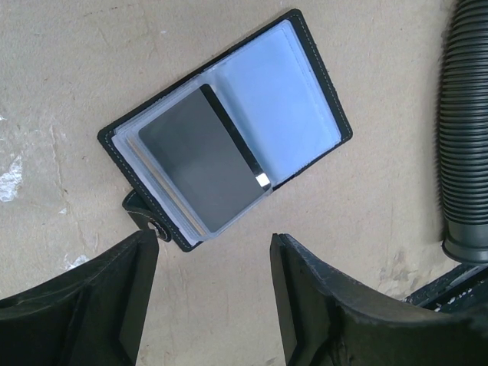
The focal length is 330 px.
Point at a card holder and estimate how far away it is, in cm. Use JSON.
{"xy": [226, 135], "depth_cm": 21.9}
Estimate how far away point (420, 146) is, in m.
0.295
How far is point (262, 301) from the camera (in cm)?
28.0
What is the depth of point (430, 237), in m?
0.328
